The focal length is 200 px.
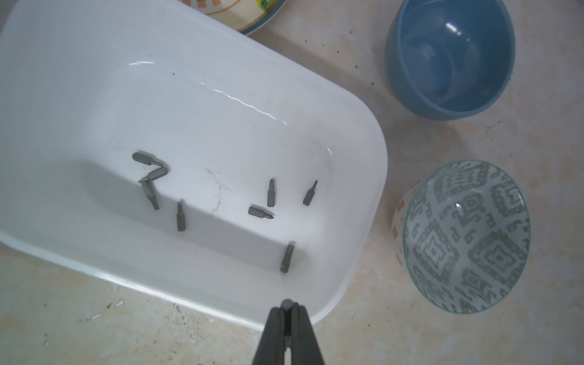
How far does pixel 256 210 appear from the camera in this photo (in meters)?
0.19

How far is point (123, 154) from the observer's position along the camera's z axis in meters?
0.18

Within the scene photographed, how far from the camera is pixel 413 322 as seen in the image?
0.22 meters

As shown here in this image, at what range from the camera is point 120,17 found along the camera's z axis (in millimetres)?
136

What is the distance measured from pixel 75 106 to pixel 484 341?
463 mm

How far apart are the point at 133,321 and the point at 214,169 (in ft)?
0.48

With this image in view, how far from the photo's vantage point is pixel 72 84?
15.4 cm

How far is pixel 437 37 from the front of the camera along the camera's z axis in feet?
0.71

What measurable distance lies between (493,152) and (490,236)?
3.94 inches

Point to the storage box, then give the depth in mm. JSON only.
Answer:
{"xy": [95, 47], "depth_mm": 146}

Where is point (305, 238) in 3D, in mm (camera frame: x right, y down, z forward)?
(17, 44, 204)

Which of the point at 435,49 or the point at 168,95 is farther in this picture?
the point at 435,49

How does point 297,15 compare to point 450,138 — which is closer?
point 297,15

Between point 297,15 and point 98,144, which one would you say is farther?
point 297,15

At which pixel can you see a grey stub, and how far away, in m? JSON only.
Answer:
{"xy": [287, 304], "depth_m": 0.096}

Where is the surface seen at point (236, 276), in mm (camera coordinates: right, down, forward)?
(-45, 69, 177)

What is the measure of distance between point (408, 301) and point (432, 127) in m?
0.18

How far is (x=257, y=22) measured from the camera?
181mm

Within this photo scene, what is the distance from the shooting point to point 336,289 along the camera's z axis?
0.15 meters
